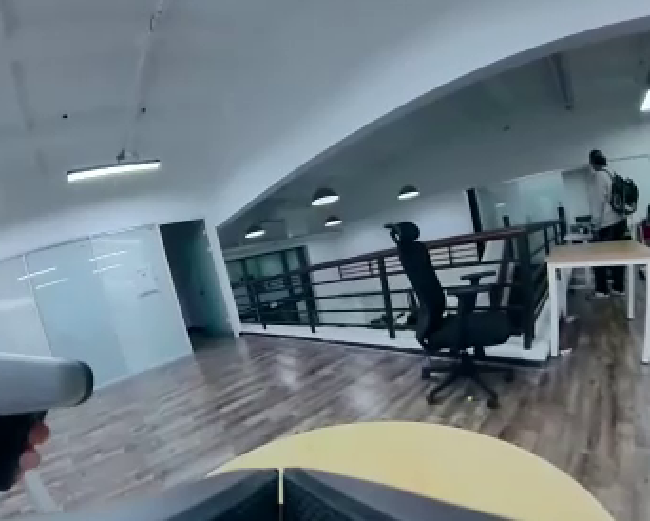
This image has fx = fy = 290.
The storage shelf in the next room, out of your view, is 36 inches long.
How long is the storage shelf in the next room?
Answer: The storage shelf is 36 inches long.
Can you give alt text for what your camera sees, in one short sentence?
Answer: An office with a black swivel chair beside a dark railing, and a person with a backpack standing in the background.
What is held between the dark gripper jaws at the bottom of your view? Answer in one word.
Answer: Nothing
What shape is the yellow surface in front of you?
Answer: The yellow surface has a rounded, curved edge.
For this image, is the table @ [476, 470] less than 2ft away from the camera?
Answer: Yes.
